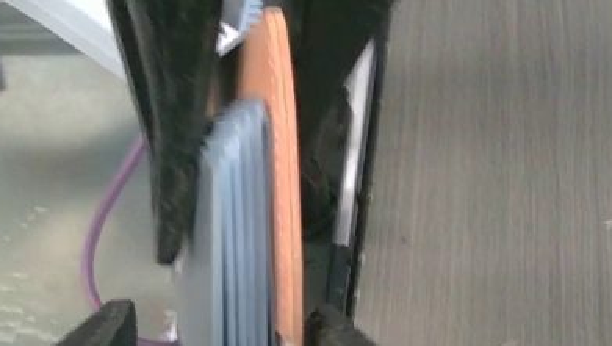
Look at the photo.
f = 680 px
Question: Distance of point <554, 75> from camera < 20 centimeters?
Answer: No

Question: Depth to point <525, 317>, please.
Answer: The depth at point <525, 317> is 46.6 centimeters.

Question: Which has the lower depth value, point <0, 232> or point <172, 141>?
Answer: In the depth comparison of point <0, 232> and point <172, 141>, the closer one is point <172, 141>.

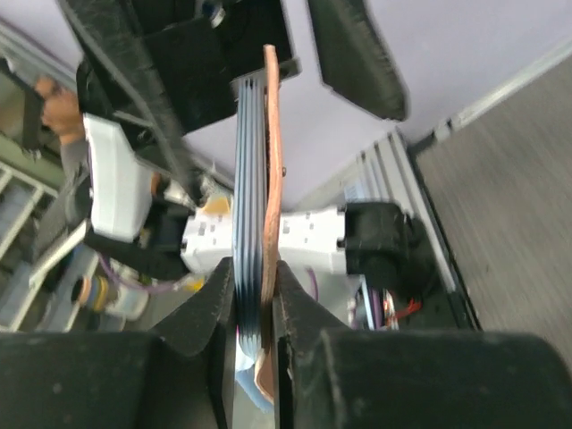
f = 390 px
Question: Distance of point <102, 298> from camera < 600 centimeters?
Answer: Yes

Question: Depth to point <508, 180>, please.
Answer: The depth at point <508, 180> is 48.7 centimeters.

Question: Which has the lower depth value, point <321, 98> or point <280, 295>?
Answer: In the depth comparison of point <321, 98> and point <280, 295>, the closer one is point <280, 295>.

